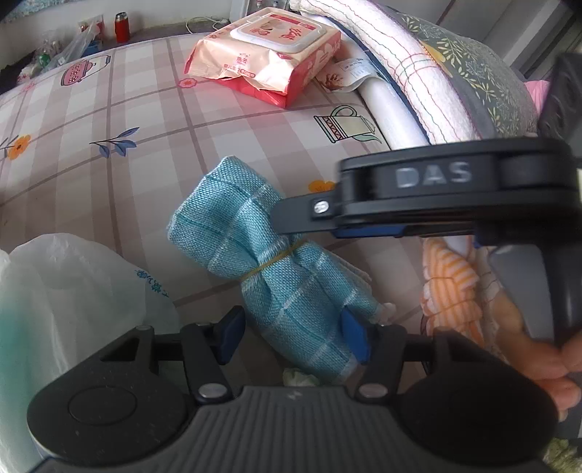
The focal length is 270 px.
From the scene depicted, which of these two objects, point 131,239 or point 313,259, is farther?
point 131,239

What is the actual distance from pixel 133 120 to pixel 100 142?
0.04 metres

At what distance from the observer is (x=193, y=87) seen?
0.25 metres

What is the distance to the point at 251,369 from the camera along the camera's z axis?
0.526 feet

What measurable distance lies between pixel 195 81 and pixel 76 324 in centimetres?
28.3

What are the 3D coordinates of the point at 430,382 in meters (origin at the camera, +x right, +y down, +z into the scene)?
(0.037, 0.035, 0.060)

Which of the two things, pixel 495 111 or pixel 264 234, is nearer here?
pixel 264 234

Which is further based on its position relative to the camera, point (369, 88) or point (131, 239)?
point (369, 88)

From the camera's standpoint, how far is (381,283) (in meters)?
0.20

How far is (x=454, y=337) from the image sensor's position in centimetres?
8.7

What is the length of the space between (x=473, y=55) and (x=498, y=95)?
10.1 centimetres

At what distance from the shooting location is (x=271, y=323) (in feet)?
0.46

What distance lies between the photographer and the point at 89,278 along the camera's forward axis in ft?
0.34

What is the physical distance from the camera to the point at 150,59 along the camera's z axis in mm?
256

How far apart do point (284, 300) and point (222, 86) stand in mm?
255

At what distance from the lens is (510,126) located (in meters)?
0.28

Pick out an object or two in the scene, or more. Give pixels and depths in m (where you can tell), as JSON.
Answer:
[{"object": "white plastic bag", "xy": [73, 298], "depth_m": 0.091}, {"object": "yellow rubber band", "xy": [271, 262]}, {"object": "checked tablecloth", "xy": [109, 164], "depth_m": 0.197}, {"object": "orange striped cloth", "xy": [451, 291]}]

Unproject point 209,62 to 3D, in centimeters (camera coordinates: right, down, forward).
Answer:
(-8.3, -18.6, 21.1)
